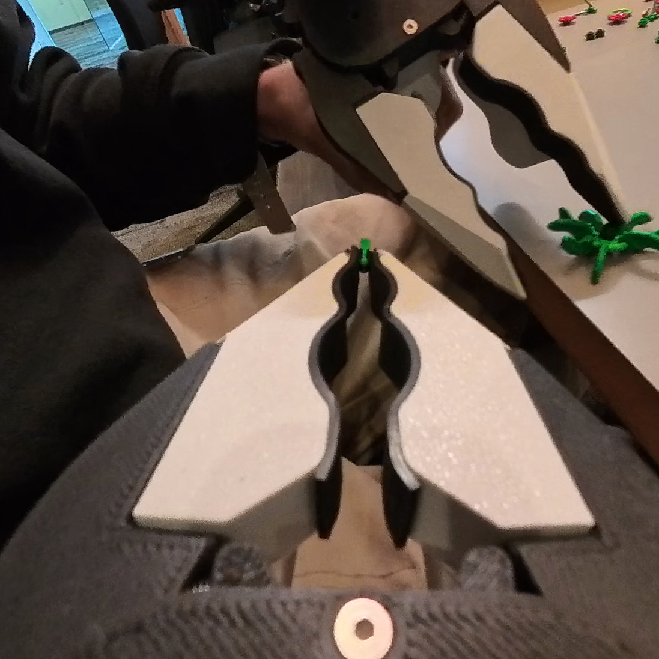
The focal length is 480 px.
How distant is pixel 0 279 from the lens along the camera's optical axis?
202mm

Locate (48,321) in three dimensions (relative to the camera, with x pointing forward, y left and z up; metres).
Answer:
(0.203, 0.111, 0.005)

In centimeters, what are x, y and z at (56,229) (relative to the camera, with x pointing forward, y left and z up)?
(23.6, 12.7, 4.9)

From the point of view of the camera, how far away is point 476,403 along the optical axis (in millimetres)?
81

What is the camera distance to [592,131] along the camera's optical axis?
0.179 metres

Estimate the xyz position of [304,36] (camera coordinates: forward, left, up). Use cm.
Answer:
(18.8, 0.9, 11.9)

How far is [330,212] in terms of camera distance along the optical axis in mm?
369

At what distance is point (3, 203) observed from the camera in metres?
0.216

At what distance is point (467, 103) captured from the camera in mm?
346

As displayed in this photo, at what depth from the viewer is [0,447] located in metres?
0.167

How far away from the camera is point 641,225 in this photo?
0.652 ft

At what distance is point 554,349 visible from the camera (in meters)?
0.221
